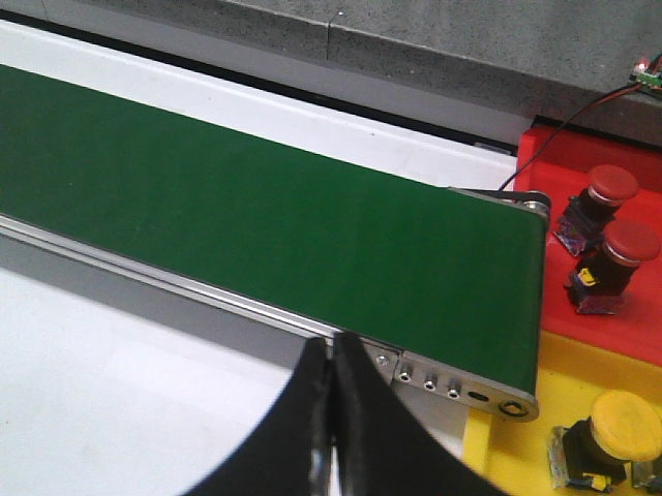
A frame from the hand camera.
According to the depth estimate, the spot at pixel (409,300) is 321 mm from the camera.
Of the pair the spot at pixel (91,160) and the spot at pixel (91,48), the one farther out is the spot at pixel (91,48).
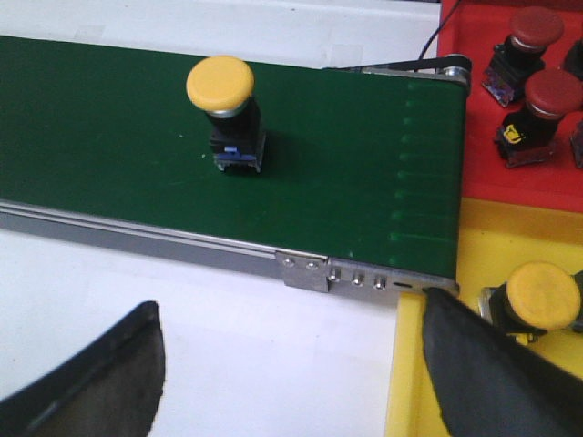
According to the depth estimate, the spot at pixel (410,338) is 292 mm from the camera.
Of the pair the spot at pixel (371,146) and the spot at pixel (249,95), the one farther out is the spot at pixel (371,146).
